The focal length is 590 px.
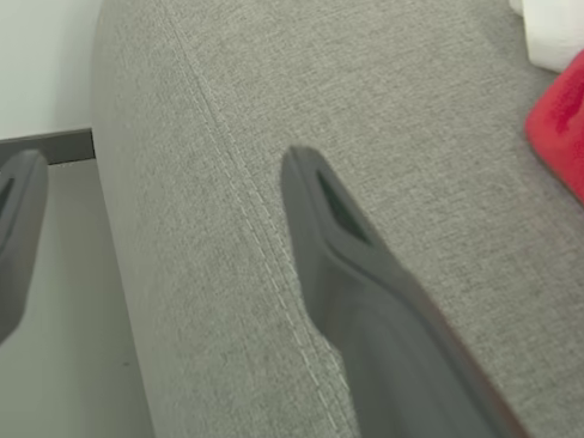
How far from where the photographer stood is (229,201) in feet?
0.78

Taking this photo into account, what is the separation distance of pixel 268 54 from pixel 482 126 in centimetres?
9.0

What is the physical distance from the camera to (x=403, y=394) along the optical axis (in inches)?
2.88

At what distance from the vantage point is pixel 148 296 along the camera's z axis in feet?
0.98

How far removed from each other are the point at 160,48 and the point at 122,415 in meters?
0.33

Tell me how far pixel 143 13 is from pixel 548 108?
0.693ft

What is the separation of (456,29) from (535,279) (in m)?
0.12

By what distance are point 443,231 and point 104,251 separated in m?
0.44

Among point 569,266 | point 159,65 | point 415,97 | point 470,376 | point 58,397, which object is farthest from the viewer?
point 58,397

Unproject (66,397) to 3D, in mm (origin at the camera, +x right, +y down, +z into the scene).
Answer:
(-188, 154, 490)

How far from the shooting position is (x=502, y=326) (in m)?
0.19

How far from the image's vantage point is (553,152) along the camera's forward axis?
0.699 ft

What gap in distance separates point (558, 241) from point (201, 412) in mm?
138

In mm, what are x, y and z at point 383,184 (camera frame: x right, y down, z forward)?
(30, -12, 217)

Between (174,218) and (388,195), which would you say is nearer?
(388,195)

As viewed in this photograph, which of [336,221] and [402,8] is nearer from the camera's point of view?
[336,221]

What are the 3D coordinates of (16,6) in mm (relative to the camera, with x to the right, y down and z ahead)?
(-240, -189, 472)

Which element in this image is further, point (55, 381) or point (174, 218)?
point (55, 381)

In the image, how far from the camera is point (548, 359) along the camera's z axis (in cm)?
18.5

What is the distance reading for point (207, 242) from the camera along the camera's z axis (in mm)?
241

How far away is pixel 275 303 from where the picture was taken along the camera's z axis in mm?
211

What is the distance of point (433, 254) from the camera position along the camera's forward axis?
0.665ft

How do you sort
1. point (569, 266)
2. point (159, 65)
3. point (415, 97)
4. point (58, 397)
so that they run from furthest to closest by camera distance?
point (58, 397) > point (159, 65) > point (415, 97) > point (569, 266)
